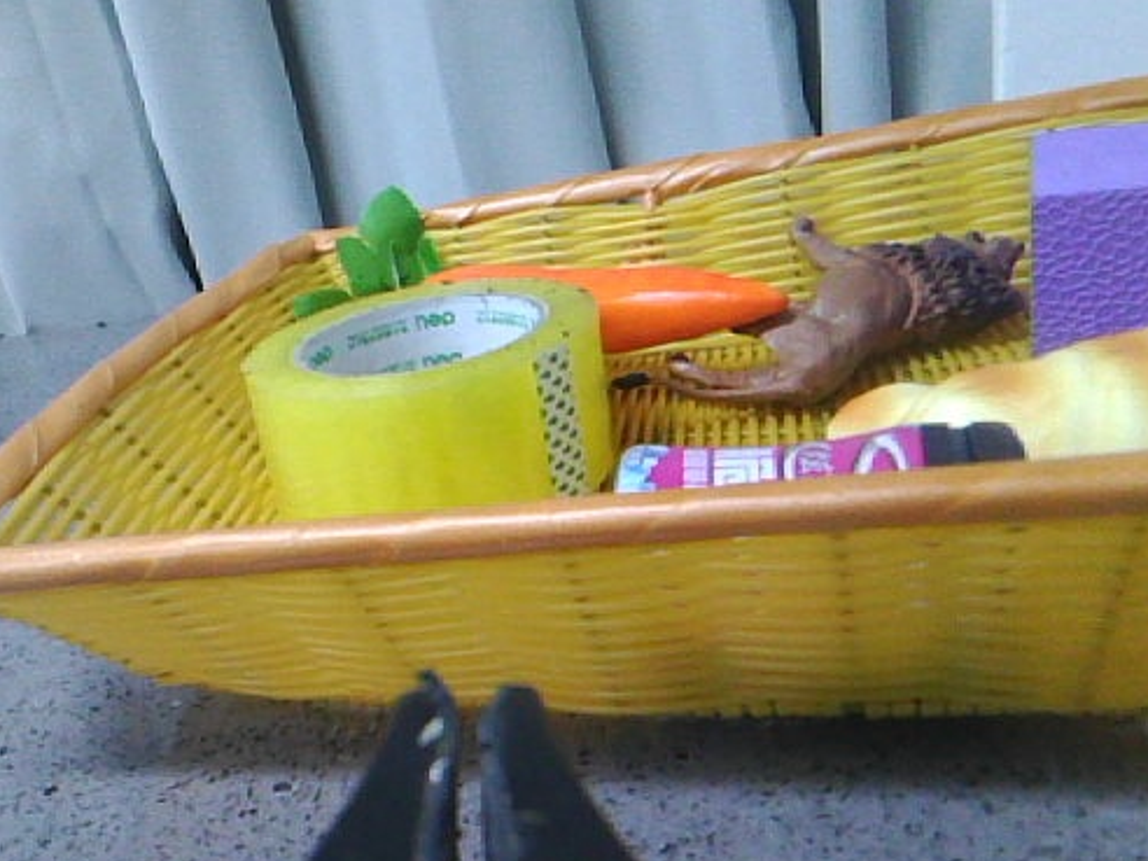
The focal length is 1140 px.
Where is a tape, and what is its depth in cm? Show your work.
Position in the image: (425, 397)
Edge pixels: (255, 417), (607, 379)
Size in the image = √((607 − 255)² + (417 − 379)²) = 354 px
True size ≈ 10.5 cm
Depth = focal length × true size ÷ size in the image = 1140 × 10.5 ÷ 354 = 33.8 cm
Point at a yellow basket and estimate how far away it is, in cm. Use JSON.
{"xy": [467, 626], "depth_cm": 22.3}
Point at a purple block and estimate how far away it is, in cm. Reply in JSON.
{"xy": [1114, 229], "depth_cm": 32.0}
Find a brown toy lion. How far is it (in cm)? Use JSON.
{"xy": [876, 316], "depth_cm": 36.9}
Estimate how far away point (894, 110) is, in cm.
59.4
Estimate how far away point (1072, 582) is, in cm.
18.3
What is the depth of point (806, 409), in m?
0.37
